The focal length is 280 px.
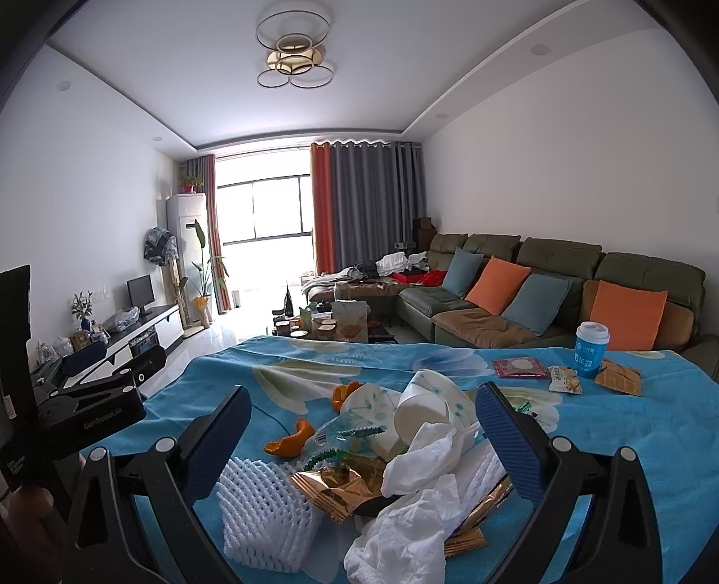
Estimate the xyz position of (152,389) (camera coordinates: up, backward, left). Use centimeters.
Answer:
(-60.9, -161.2, 162.6)

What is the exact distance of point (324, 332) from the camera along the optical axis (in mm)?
1181

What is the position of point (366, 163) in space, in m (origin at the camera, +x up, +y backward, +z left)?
(2.104, -3.557, -0.054)

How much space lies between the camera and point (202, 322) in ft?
9.969

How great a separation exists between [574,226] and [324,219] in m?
3.082

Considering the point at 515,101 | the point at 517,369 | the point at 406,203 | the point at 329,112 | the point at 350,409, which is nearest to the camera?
the point at 350,409

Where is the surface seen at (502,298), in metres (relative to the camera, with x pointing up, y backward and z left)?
(0.081, -1.707, -0.950)

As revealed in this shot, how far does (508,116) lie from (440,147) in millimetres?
1448

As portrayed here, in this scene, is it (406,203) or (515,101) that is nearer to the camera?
(515,101)

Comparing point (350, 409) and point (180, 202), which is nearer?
point (350, 409)

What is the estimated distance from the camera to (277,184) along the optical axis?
367.4 centimetres

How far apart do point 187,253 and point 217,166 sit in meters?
1.502

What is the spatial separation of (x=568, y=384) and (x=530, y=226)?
2.044 m

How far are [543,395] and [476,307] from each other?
5.653ft

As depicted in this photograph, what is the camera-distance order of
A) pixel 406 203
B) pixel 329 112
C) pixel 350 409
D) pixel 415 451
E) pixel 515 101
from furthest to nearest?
pixel 406 203 > pixel 329 112 > pixel 515 101 > pixel 350 409 > pixel 415 451

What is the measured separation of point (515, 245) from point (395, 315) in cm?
127.3

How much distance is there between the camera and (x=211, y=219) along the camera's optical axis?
3255mm

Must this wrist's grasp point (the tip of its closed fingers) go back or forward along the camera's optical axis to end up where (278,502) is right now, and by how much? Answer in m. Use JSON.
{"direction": "forward", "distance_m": 0.040}

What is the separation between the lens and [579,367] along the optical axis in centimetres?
32.8

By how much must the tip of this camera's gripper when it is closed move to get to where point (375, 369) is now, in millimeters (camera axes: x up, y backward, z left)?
(-53, -288, -18)

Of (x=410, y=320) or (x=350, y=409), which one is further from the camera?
(x=410, y=320)

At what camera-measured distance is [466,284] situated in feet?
7.078

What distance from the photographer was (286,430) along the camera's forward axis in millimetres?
285

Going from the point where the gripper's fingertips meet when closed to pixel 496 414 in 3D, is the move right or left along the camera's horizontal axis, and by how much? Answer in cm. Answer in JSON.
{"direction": "right", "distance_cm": 4.5}

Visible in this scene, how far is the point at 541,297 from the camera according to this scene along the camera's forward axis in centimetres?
138.4

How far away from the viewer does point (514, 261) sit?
6.337 ft

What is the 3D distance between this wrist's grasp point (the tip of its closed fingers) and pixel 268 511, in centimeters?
13.9
